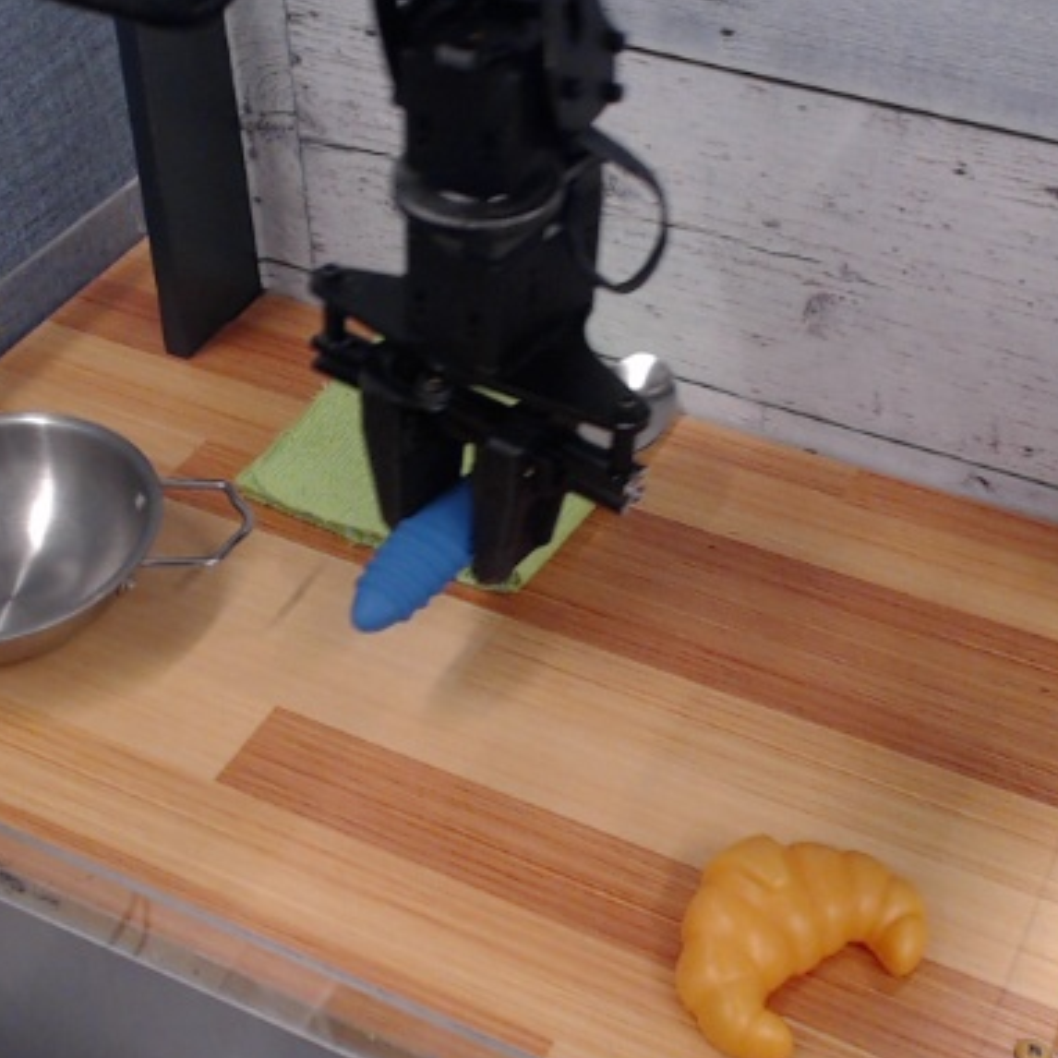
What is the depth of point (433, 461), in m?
0.461
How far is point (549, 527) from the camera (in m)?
0.461
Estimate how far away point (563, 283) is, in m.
0.420
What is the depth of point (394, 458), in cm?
44.6
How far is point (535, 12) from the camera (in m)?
0.379
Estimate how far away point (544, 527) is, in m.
0.462
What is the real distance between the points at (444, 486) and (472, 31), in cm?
13.7
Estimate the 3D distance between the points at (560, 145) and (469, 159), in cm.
2.1
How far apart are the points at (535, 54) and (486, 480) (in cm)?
10.8
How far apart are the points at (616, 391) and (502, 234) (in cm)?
5.0
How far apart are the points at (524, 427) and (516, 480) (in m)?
0.013
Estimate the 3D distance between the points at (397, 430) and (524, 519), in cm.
4.1
